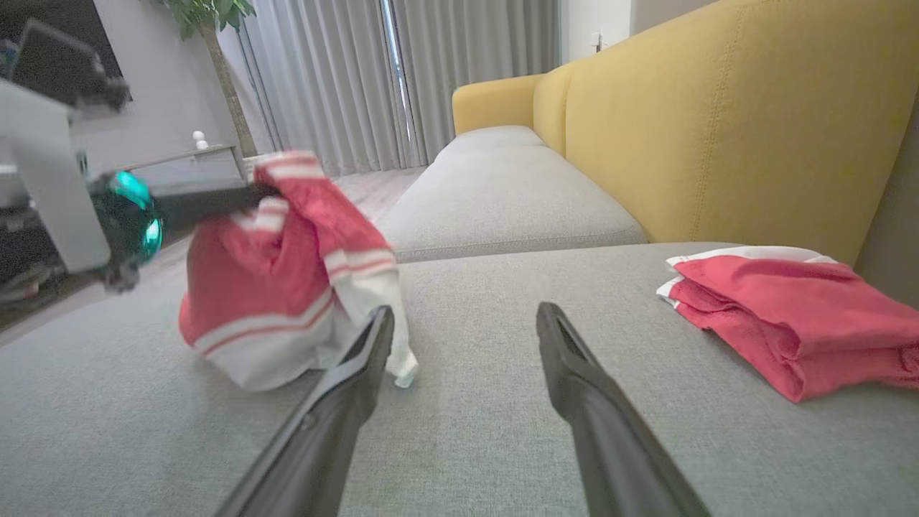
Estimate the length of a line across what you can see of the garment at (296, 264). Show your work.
Physical span ≈ 16.8 cm
Edge pixels: (293, 152), (299, 374)
Span in the image = sqrt((299 - 293)^2 + (374 - 152)^2) = 222 px
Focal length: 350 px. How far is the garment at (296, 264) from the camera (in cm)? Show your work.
Depth = focal length * physical span / span in the image = 350 * 16.8 / 222 = 26.5 cm
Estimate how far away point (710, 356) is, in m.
0.257
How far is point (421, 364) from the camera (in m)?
0.280
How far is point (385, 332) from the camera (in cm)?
9.9
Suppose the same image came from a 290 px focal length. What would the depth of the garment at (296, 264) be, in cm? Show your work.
Depth = focal length * physical span / span in the image = 290 * 16.8 / 222 = 21.9 cm
